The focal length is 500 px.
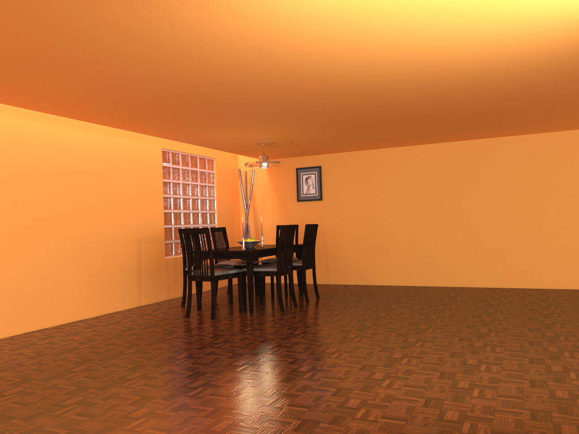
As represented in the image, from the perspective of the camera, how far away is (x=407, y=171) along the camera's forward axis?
6.16 m

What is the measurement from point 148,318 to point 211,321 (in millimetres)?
664

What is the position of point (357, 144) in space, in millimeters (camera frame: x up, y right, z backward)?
(850, 790, -5866)

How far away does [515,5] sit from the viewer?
216 centimetres

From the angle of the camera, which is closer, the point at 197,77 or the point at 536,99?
the point at 197,77

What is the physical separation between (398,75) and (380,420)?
6.78 feet

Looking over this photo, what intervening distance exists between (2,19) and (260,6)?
1.10m

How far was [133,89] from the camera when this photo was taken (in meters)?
3.25

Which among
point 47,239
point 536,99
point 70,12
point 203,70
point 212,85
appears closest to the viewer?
point 70,12

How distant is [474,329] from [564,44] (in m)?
1.97

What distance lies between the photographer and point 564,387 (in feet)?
7.67

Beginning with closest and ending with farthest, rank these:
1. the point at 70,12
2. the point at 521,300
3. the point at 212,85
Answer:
1. the point at 70,12
2. the point at 212,85
3. the point at 521,300

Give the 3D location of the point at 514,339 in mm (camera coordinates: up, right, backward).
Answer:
(-802, 1473, -3286)

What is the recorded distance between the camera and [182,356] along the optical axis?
124 inches

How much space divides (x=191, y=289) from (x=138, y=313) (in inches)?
27.1

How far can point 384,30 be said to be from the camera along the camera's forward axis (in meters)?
2.40

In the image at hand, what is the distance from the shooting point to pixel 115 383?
103 inches

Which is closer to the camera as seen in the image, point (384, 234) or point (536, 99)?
point (536, 99)

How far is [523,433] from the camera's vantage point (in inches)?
73.0

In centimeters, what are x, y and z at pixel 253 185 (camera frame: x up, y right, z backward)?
(43, -49, -674)

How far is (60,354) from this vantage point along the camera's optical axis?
10.8 feet

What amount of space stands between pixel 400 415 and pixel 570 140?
14.8 ft

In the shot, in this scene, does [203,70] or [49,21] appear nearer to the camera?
[49,21]
